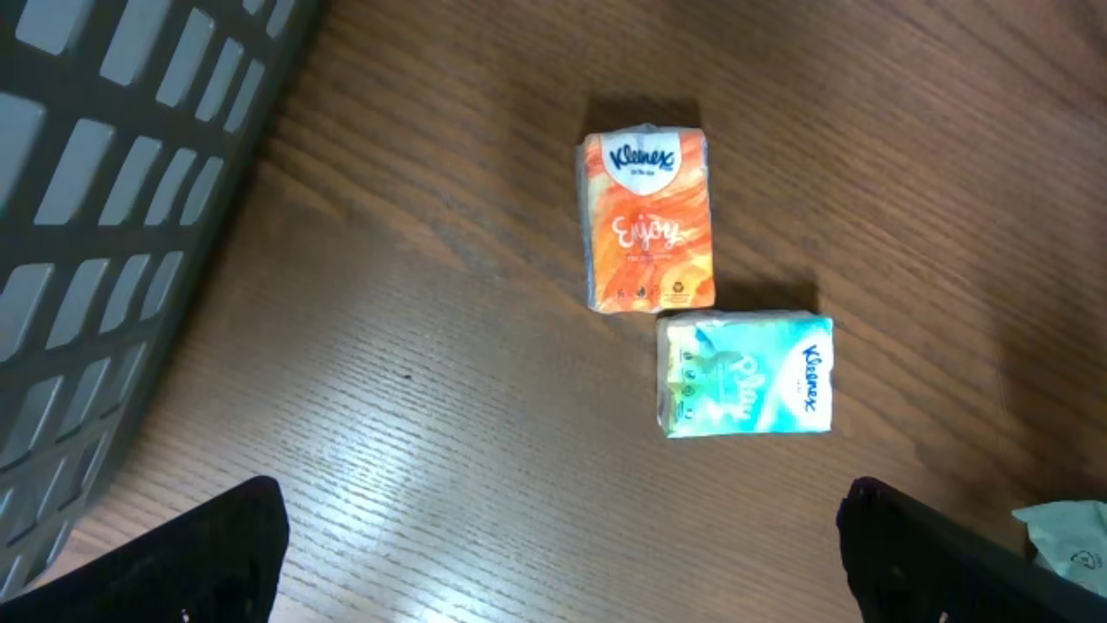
### How far does the camera sit from the orange Kleenex pack near (640, 163)? [metres] Use a full sentence.
The depth of the orange Kleenex pack near (640, 163) is 0.229 metres.

### What would the orange Kleenex pack near (640, 163) measure tip to tip? [metres] Use a full sentence.
Measured along its longest side, the orange Kleenex pack near (640, 163) is about 0.076 metres.

### Let me know whether the pale green packet near (744, 362) exceeds 0.026 metres in width.
yes

### Give me the range from the camera to the pale green packet near (744, 362). [metres] Use a full sentence.
Seen from the camera, the pale green packet near (744, 362) lies at a depth of 0.237 metres.

### how wide the orange Kleenex pack near (640, 163) is? [metres] Use a full sentence.
Measured across, the orange Kleenex pack near (640, 163) comes to 0.053 metres.

### How far does the pale green packet near (744, 362) extend at its longest? [metres] Use a full sentence.
At its longest, the pale green packet near (744, 362) measures roughly 0.073 metres.

